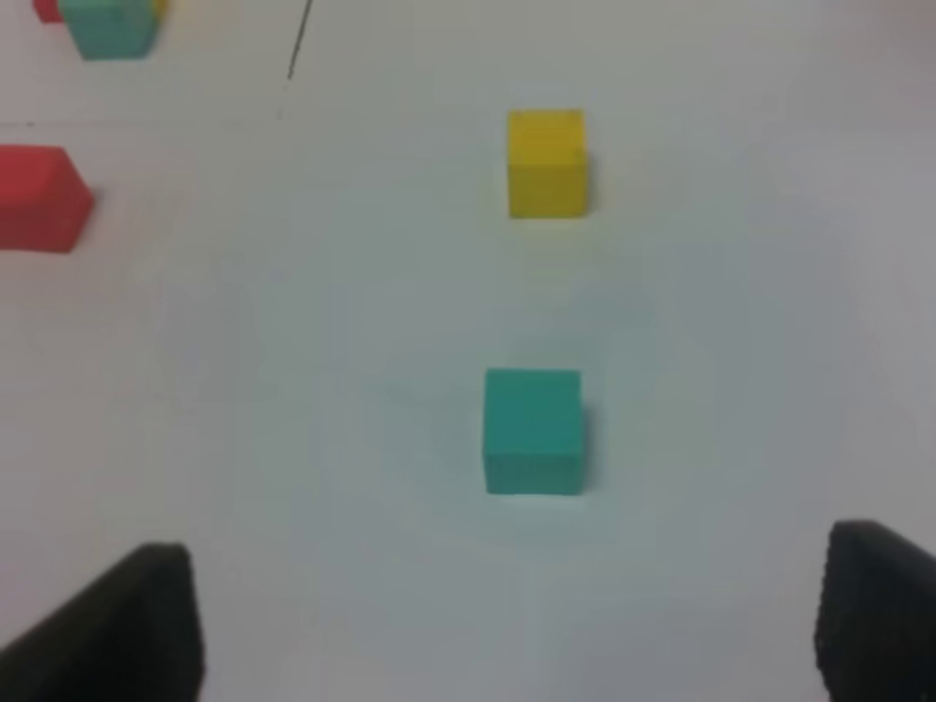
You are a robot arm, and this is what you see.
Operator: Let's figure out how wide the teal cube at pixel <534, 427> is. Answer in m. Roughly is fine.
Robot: Around 0.04m, I'd say.
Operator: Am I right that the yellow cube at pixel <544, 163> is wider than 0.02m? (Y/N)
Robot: Y.
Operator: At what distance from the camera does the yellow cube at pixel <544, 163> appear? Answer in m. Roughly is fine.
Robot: It's about 0.45m away.
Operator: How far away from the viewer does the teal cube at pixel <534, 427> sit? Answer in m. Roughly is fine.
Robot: Roughly 0.36m.
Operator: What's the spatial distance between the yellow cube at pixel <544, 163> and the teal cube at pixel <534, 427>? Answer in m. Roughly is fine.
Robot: ~0.15m
